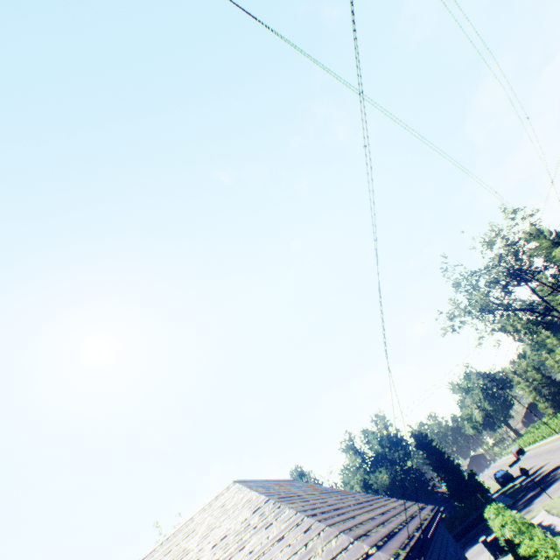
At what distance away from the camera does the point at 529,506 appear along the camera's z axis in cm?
2105

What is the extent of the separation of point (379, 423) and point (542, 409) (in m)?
64.9

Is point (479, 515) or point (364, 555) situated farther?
point (479, 515)

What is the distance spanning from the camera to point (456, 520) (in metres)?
29.3

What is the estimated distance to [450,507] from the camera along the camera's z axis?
36719 millimetres

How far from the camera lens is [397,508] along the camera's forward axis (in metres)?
9.54

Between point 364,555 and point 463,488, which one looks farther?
point 463,488

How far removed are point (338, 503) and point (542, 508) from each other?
750 inches

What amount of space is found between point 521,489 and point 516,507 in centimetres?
607

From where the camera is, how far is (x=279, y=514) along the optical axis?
7098 mm

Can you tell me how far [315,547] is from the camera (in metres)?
5.44

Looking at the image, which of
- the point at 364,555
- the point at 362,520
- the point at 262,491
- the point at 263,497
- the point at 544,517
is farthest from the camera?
the point at 544,517

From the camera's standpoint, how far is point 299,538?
5926 millimetres

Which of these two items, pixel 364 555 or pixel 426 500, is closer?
pixel 364 555

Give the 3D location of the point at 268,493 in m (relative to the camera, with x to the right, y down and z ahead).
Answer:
(-0.38, 6.91, 9.08)

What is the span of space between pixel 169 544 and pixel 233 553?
5.18 meters

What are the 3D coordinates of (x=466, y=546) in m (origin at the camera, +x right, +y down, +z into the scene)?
(16.43, 23.43, 24.62)

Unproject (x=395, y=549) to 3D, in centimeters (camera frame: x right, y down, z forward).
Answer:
(193, 450, 466)

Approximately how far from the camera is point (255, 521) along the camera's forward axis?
7652 millimetres

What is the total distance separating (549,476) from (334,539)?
32098mm

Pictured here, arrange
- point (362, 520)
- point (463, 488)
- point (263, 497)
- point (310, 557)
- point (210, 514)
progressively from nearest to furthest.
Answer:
point (310, 557) < point (362, 520) < point (263, 497) < point (210, 514) < point (463, 488)

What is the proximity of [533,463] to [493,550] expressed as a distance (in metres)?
31.7

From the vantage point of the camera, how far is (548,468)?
28.0 meters
